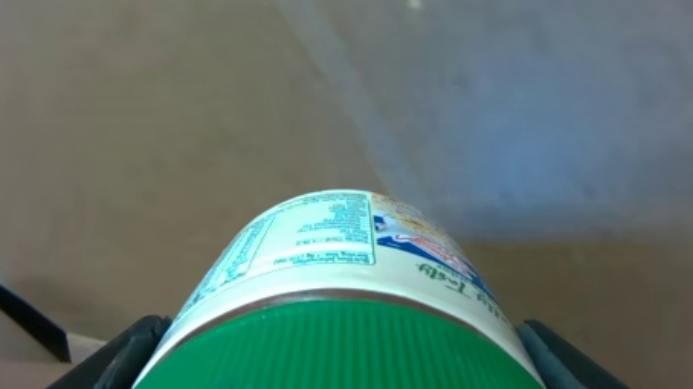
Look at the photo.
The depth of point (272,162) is 22.4 cm.
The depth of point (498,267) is 21.2 cm.
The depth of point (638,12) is 12.5 cm.
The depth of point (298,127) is 20.3 cm.
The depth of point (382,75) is 16.9 cm.
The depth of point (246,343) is 6.8 cm.
